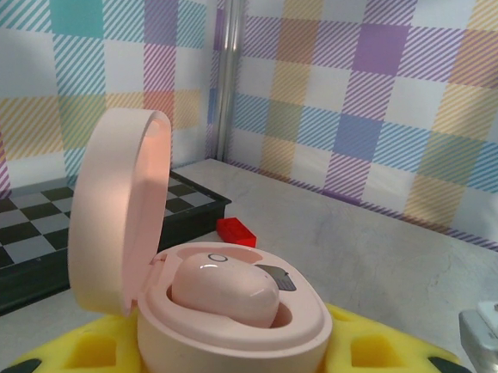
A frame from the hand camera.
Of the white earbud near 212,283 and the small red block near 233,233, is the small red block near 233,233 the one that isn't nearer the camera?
yes
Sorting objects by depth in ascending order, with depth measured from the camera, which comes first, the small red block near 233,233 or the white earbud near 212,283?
the white earbud
